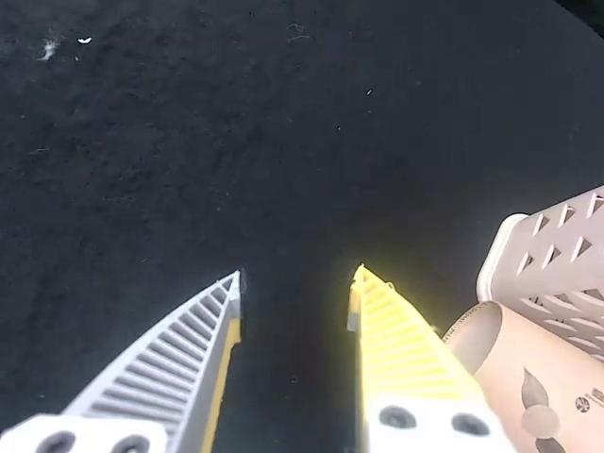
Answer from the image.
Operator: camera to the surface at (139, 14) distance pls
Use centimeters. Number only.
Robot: 22.3
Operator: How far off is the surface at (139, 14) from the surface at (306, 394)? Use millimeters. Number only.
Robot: 206
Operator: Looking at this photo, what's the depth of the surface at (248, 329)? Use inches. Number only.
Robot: 7.7
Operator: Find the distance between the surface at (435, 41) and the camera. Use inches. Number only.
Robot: 10.9
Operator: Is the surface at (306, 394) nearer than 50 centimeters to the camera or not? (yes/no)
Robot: yes
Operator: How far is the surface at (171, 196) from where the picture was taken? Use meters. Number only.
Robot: 0.203
